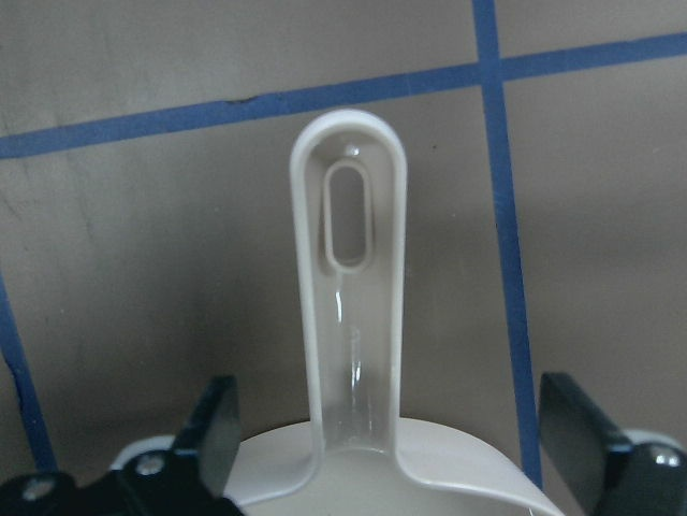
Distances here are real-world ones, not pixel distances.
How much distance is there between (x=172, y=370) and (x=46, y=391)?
0.061 meters

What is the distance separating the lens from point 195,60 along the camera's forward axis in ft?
0.710

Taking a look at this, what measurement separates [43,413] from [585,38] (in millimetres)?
306

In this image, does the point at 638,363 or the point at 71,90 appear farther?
the point at 638,363

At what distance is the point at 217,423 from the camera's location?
0.121 metres

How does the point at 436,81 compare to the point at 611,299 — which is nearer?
the point at 436,81

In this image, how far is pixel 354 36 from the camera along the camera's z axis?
0.218 metres

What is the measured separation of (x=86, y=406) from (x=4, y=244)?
8.4 cm

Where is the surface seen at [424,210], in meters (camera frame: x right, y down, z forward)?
(0.033, -0.021, 0.231)

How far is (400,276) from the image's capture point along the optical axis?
0.774 feet

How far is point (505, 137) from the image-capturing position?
0.228m

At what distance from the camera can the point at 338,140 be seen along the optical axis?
0.225 m

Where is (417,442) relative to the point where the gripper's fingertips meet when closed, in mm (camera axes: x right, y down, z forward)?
(17, 41, 57)

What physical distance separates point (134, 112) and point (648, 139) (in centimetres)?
23.2

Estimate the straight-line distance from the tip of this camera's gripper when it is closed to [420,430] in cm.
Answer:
8.8

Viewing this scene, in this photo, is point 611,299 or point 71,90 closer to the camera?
point 71,90

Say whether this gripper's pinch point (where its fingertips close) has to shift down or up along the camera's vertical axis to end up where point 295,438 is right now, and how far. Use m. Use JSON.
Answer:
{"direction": "down", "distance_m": 0.045}

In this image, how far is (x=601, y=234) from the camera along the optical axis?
237 millimetres

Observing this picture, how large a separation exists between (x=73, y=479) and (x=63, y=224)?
0.534 feet

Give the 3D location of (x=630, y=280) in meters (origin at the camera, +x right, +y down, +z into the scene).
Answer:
(0.134, 0.011, 0.241)

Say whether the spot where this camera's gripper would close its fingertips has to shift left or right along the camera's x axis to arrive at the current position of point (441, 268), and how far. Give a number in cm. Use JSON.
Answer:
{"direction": "right", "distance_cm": 3.1}

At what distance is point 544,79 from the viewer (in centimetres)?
22.4

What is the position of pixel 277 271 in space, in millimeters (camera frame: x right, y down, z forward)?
(-35, 7, 233)

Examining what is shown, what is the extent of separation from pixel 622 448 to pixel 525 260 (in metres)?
0.141

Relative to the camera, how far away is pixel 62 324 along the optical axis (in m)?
0.233
